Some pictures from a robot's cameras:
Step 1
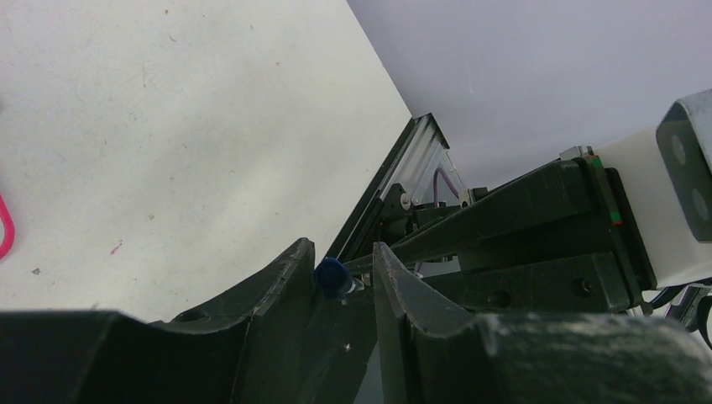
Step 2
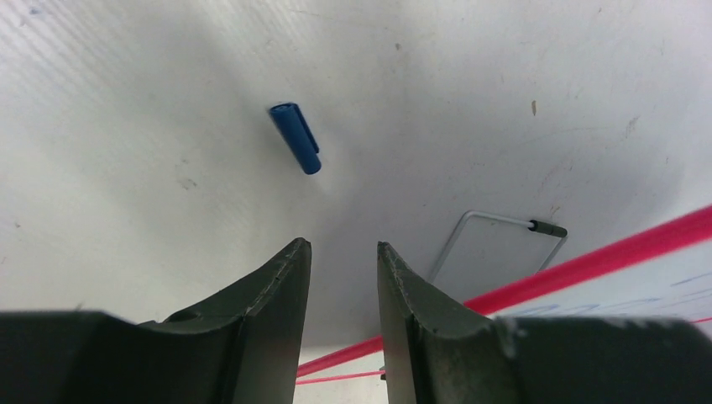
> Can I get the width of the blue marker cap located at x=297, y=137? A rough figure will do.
roughly 14 millimeters
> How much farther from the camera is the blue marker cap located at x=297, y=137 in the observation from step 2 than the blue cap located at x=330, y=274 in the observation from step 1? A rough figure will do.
55 millimeters
